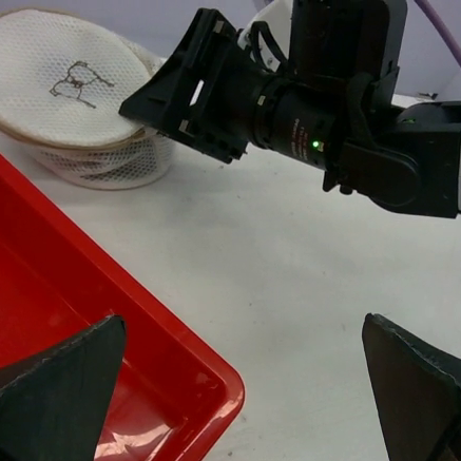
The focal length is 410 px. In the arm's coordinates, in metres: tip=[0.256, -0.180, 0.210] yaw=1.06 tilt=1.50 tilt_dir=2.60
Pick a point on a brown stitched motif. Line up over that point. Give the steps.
Brown stitched motif: at (81, 76)
Spot straight below the gripper: (165, 445)
Gap right in the image ≈ -0.130 m
Gap up in the image ≈ 0.283 m
Image right, in the arm's axes = (cos(yaw), sin(yaw)) = (cos(1.06), sin(1.06)) = (0.489, 0.872)
Image up, in the arm's axes = (-sin(yaw), cos(yaw)) = (-0.872, 0.489)
Move = gap right × image right + gap up × image up = -0.130 × (0.489, 0.872) + 0.283 × (-0.872, 0.489) = (-0.310, 0.025) m
Target = tip + move = (0.256, -0.180) + (-0.310, 0.025) = (-0.054, -0.155) m
Length of the move = √((-0.310)² + 0.025²) = 0.311 m
Lined up already (within 0.02 m)? 0.311 ≥ 0.02, so no
